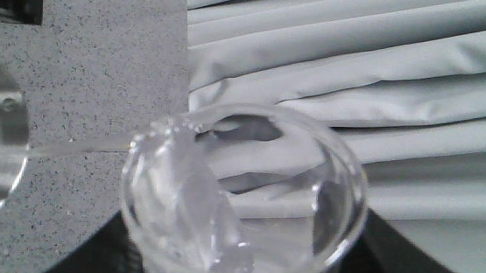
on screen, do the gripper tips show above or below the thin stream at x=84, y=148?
below
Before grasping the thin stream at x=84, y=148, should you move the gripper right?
no
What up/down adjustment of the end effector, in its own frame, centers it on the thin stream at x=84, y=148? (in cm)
down: 10.2 centimetres
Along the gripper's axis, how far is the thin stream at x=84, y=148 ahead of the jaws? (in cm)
23.9 centimetres
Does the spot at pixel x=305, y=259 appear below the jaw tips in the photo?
yes
